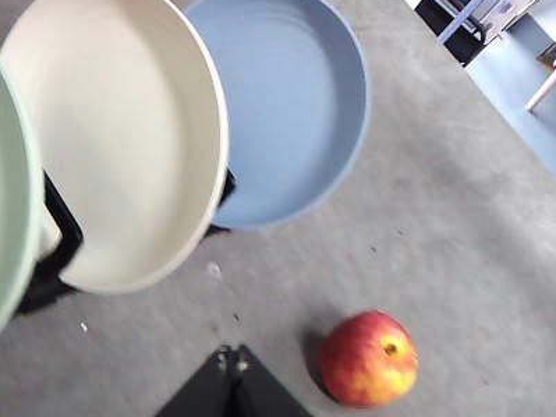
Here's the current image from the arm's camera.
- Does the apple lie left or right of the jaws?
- Right.
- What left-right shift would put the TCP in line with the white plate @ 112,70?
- Left 0.077m.
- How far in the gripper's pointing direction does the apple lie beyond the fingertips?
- 0.307m.
